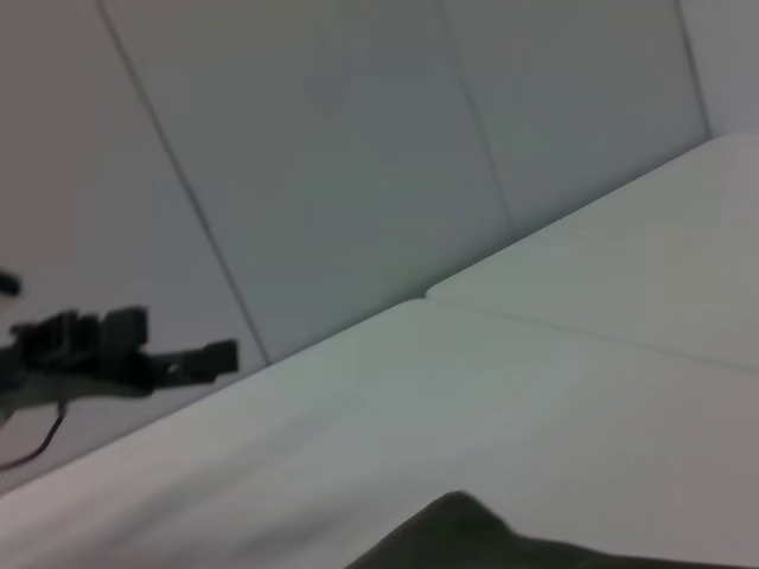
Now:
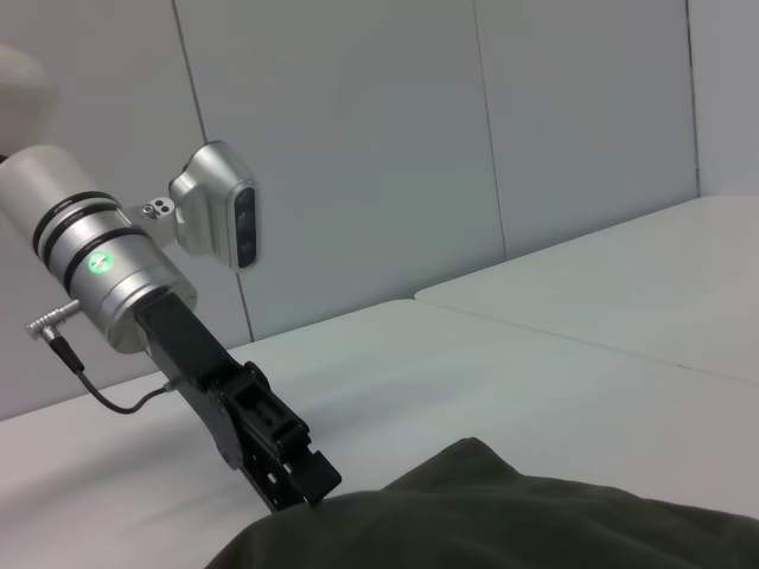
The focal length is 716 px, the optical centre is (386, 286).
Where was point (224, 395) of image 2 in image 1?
moved
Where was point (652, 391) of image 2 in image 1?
[674, 396]
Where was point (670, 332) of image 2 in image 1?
[690, 316]
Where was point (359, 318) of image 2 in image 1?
[371, 328]
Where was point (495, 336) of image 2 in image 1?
[508, 337]
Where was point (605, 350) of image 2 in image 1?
[622, 346]
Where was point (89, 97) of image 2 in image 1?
[59, 152]
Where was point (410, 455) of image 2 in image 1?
[426, 501]
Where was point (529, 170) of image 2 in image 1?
[528, 142]
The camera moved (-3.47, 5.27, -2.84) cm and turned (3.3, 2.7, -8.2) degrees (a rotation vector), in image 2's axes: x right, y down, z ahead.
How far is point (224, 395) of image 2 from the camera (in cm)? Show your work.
In image 1: it moved, so can't triangulate
Depth by eye ≈ 38.6 cm
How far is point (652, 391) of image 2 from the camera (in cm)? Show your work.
In image 1: (674, 396)
Lens distortion: small
Without the rotation = (674, 396) rotated by (-3.3, -2.7, 8.2) degrees = (617, 474)
Disparity in y = 474 - 391 = 83 px
Pixels from centre = 474 - 286 = 188 px
Depth = (focal length * move down - pixels from centre * move ahead) / disparity = (716 * 5.27 - 188 * (-2.84)) / 83 = (3773.32 - (-533.92)) / 83 = 4307.24 / 83 = 51.9 cm
